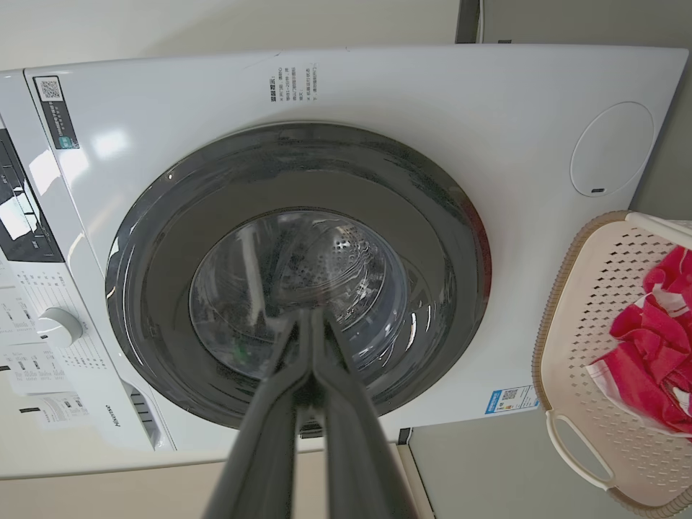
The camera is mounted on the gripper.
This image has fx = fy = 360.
The camera is separated from the point at [86, 344] by 48.1 centimetres.
As the crow flies, the point at [548, 74] to the point at [486, 158] is 10.2 centimetres.
The z-distance from the camera to the point at [548, 74] is 42.5 centimetres.
In this photo, of the point at [115, 236] and the point at [494, 440], the more distant one is the point at [494, 440].
The distance between the lens and the point at [559, 283] is 50.7 centimetres.
From the lens, the point at [486, 158] is about 45.9 centimetres away.
In this image, the depth of the point at [419, 130] is roughly 43.1 centimetres.
